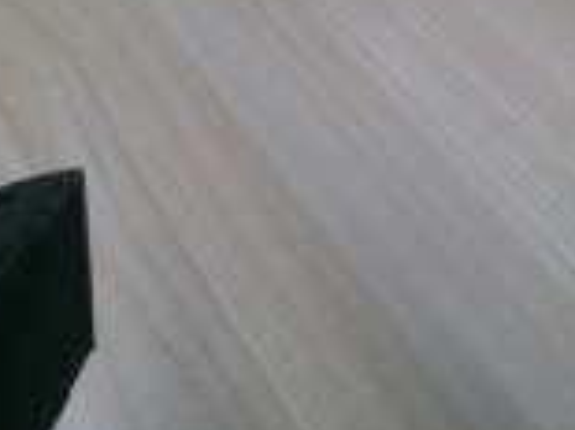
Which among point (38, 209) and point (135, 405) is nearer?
point (38, 209)

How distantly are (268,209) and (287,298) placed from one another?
0.060 ft

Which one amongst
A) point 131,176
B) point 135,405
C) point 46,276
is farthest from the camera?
point 131,176

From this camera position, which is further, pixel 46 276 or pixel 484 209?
pixel 484 209

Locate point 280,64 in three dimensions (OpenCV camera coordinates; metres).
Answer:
(-0.001, -0.031, 0.166)

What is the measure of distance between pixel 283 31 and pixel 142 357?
0.076 meters

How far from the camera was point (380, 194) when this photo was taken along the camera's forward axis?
0.487 feet

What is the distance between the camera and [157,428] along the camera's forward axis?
0.128m

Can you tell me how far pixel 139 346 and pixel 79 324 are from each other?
41 mm

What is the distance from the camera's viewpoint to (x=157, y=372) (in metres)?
0.133

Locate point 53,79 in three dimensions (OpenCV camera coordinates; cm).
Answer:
(-4.9, -2.8, 16.8)

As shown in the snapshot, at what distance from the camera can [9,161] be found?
0.157 m

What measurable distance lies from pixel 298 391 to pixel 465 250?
0.038 meters

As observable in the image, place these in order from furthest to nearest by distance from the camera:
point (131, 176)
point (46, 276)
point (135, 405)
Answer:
point (131, 176) > point (135, 405) > point (46, 276)

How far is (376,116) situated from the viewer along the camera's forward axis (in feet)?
0.518

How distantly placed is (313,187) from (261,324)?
29 millimetres

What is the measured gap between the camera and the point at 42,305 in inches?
3.34

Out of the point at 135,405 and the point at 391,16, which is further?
the point at 391,16

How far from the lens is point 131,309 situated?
0.139 meters

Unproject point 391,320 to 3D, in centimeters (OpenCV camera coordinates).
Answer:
(1.7, 1.7, 13.5)

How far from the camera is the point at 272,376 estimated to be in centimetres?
13.1

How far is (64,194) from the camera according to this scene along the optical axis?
90 mm

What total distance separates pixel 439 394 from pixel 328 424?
0.059ft
